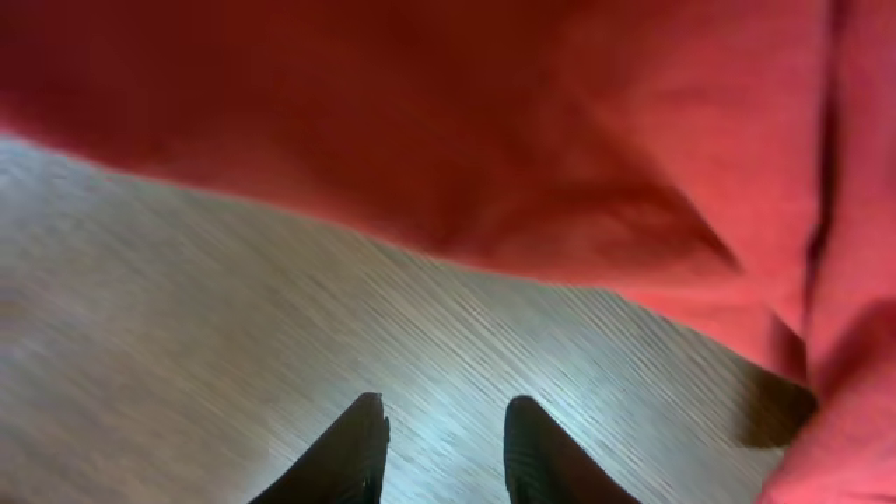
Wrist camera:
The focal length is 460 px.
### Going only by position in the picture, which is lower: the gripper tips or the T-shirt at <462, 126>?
The gripper tips.

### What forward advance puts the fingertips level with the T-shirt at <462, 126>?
62 mm.

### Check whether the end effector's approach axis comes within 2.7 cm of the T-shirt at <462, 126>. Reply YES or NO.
NO.

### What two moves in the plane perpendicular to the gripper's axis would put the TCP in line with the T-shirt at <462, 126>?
Right: 5 mm and up: 49 mm.

